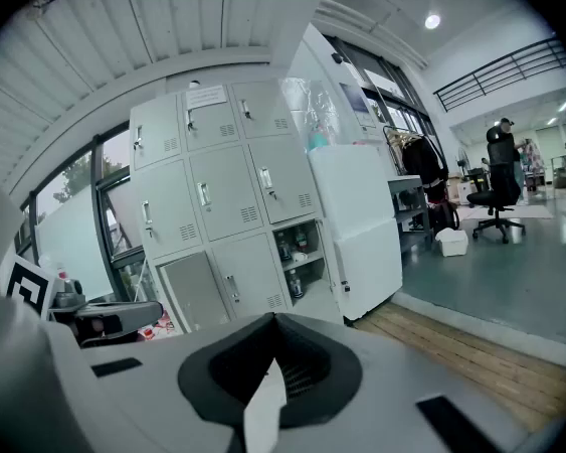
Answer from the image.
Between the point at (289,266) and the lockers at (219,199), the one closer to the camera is the lockers at (219,199).
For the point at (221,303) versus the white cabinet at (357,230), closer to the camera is the point at (221,303).
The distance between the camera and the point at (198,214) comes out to 25.1 inches.
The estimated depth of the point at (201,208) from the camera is 25.3 inches.
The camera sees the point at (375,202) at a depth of 34.9 inches.
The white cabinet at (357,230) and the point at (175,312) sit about 42.5 inches from each other.
